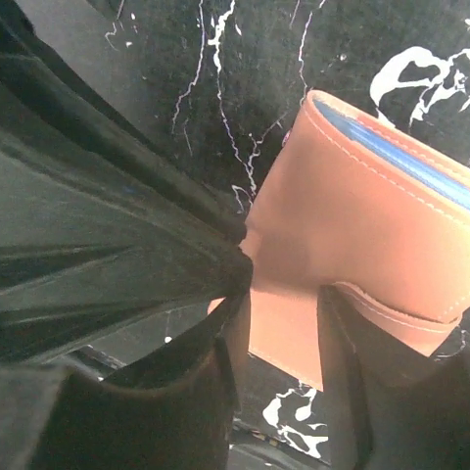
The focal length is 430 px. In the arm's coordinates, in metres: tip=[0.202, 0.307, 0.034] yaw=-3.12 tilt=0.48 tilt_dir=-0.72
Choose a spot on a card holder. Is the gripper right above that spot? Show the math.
Card holder: at (376, 220)
Where the gripper would land: (284, 293)
Error right in the picture ≈ 0.030 m
Error up in the picture ≈ 0.037 m
Picture right, in the arm's axes = (cos(yaw), sin(yaw)) = (cos(-3.12), sin(-3.12)) = (-1.000, -0.022)
Picture up, in the arm's axes = (-sin(yaw), cos(yaw)) = (0.022, -1.000)
Move = error right × picture right + error up × picture up = 0.030 × (-1.000, -0.022) + 0.037 × (0.022, -1.000) = (-0.029, -0.038) m
New position = tip + move = (0.202, 0.307) + (-0.029, -0.038) = (0.173, 0.269) m
Length of the move = √((-0.029)² + (-0.038)²) = 0.048 m
Lined up (within 0.02 m)? 0.048 ≥ 0.02, so no
